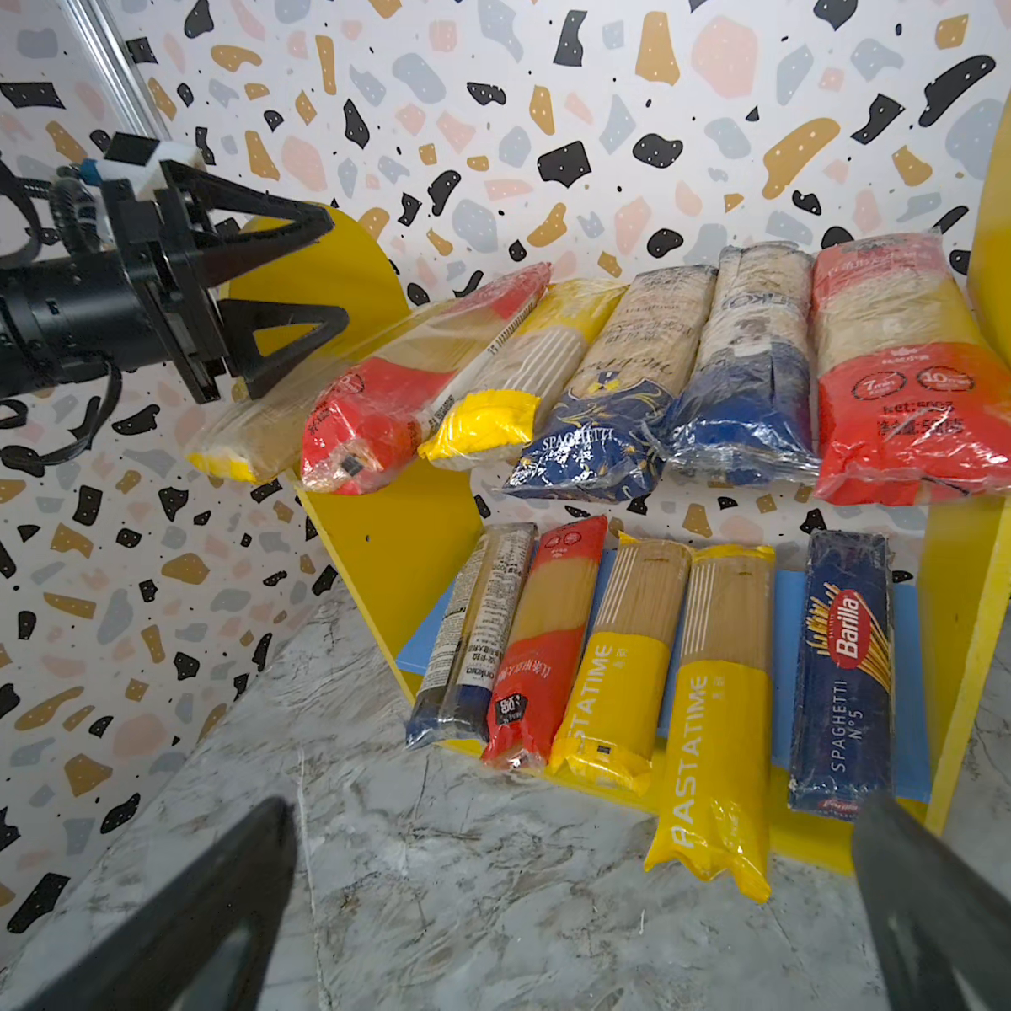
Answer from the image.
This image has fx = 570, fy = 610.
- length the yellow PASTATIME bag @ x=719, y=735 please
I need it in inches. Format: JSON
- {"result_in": 11.2}
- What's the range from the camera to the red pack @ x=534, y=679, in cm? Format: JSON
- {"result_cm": 48.7}
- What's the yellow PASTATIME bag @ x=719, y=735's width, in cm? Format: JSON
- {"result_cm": 7.6}
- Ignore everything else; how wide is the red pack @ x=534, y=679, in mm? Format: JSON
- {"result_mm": 71}
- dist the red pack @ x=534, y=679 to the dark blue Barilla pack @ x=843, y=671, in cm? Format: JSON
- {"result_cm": 24.6}
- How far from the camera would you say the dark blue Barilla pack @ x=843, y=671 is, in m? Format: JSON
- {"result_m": 0.430}
